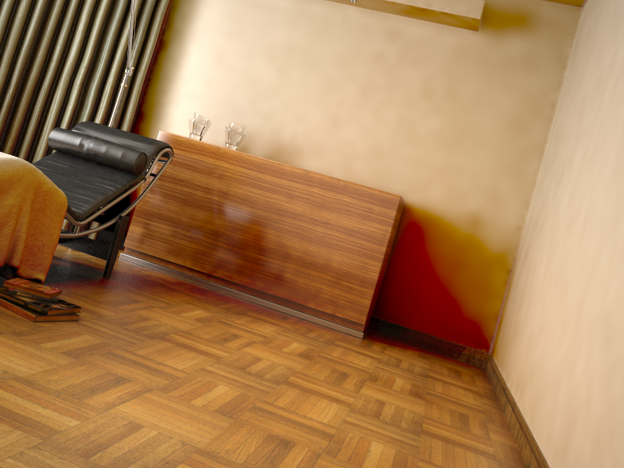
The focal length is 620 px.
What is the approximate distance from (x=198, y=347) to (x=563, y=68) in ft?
9.98

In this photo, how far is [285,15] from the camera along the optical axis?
4.43m

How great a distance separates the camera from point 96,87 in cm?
425

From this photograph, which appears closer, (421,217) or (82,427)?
(82,427)

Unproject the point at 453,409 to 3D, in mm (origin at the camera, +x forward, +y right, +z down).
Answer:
(2705, 603, 742)

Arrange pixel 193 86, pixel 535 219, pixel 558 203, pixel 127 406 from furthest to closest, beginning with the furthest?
1. pixel 193 86
2. pixel 535 219
3. pixel 558 203
4. pixel 127 406

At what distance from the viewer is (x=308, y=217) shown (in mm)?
3887

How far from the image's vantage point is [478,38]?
4.14 meters

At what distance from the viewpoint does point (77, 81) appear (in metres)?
4.20

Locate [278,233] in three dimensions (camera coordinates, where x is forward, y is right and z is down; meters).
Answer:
(3.92, -0.21, -0.01)

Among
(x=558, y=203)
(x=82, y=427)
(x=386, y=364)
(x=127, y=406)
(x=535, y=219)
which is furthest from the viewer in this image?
(x=535, y=219)

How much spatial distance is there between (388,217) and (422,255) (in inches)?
20.9

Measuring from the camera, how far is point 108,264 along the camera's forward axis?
3.31 metres

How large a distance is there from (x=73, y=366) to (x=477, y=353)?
2861 millimetres

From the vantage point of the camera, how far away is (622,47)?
7.85 ft

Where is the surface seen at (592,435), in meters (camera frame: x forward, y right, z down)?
(1.58, 0.69, 0.50)

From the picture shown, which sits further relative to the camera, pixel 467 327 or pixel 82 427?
pixel 467 327

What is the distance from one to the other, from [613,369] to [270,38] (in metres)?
3.56

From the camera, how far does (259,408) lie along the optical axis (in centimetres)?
197

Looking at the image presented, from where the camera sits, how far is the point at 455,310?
4.11 meters

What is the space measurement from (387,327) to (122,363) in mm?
2456

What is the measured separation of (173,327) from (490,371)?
6.80 feet
